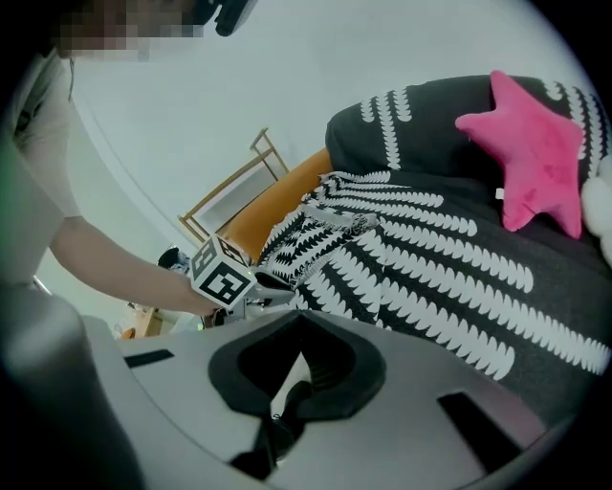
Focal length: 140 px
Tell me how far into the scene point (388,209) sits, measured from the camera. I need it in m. roughly 0.350 metres
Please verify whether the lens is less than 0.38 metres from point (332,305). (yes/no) yes
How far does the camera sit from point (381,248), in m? roughly 0.268 metres
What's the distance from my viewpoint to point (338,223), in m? roughly 0.398 metres
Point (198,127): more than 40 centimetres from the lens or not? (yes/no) yes
